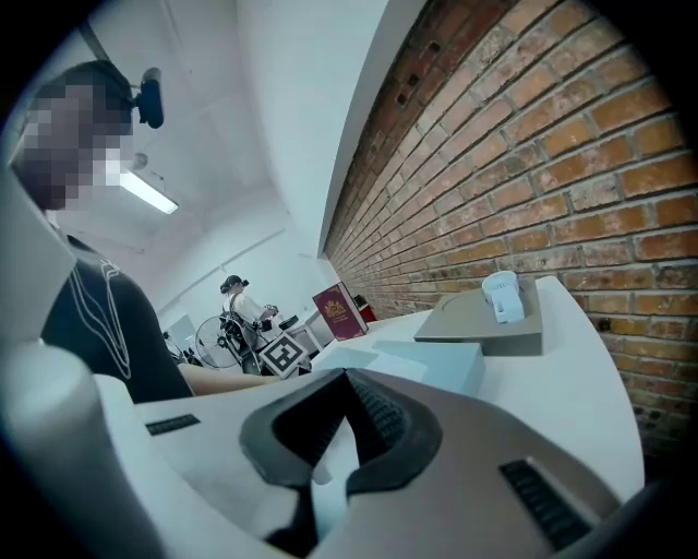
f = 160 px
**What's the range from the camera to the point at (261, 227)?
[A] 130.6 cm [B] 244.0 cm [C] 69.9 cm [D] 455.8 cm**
[B]

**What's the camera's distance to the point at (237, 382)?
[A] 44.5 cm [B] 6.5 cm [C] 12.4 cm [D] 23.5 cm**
[D]

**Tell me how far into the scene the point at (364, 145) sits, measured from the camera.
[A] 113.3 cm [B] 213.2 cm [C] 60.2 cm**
[C]

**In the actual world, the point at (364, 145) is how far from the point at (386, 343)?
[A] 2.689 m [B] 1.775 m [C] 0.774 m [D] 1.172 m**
[C]

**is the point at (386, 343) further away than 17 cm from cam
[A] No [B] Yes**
[B]

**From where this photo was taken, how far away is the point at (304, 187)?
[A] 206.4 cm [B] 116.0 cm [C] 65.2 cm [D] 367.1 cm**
[B]

